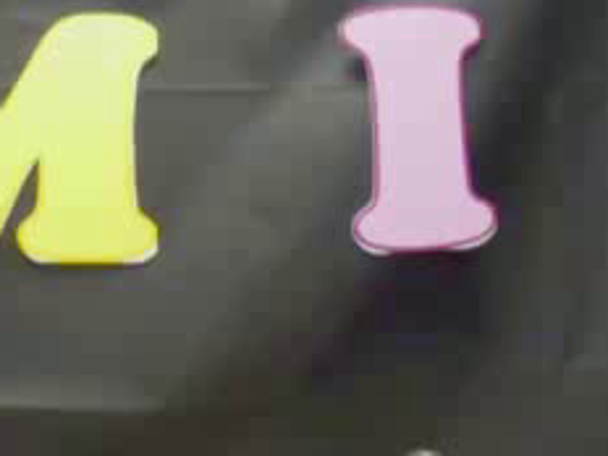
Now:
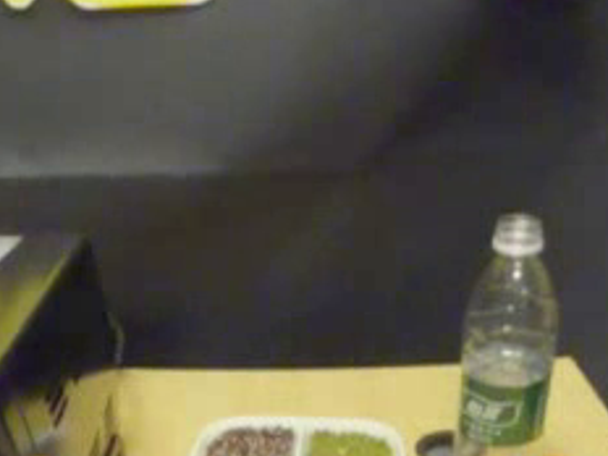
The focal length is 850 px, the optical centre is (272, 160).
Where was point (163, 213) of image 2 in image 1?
[105, 440]
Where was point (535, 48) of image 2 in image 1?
[434, 297]
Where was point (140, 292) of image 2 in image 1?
out of view
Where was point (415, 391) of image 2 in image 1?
out of view
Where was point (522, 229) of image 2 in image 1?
out of view
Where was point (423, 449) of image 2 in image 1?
out of view
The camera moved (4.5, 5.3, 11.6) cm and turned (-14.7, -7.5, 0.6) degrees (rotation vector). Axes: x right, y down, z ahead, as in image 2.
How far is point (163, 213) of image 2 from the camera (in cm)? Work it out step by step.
Match in image 1: (105, 440)
Lens distortion: too large to triangulate
Estimated depth ≈ 81.0 cm
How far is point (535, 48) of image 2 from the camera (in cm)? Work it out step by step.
Match in image 1: (434, 297)
Lens distortion: too large to triangulate
Estimated depth ≈ 78.0 cm
